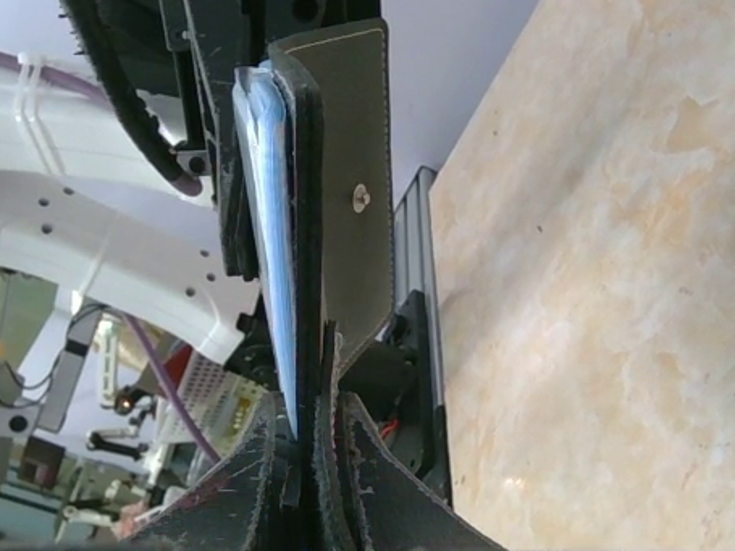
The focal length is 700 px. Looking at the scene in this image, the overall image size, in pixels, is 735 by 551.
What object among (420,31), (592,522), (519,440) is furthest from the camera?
(420,31)

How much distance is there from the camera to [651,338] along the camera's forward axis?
312 mm

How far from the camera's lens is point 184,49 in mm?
236

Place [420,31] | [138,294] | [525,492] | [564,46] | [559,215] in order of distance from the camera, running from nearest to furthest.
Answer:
[525,492] < [559,215] < [138,294] < [564,46] < [420,31]

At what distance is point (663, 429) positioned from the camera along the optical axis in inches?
11.17

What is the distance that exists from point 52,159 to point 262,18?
21.9 centimetres

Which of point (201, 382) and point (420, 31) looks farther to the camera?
point (201, 382)

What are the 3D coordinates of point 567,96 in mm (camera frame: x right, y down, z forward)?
(138, -123, 494)

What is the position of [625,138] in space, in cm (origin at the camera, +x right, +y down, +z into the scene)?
(14.4, -7.6, 40.0)

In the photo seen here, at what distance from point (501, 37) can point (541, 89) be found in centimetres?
17.4

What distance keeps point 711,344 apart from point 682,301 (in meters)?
0.030

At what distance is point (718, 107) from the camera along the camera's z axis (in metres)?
0.330

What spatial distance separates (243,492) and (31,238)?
0.413m

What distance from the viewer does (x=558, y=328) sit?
0.392 metres

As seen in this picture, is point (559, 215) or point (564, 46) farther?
point (564, 46)

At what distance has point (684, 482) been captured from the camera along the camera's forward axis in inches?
10.36

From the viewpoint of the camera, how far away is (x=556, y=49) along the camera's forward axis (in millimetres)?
548

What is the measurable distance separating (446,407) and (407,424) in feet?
0.131

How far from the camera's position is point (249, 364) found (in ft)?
1.646

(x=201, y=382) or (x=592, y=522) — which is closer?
(x=592, y=522)

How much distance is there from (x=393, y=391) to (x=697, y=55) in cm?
30.5

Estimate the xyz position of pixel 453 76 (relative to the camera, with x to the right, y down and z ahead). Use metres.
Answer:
(0.086, -0.200, 0.722)

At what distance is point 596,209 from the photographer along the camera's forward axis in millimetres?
401
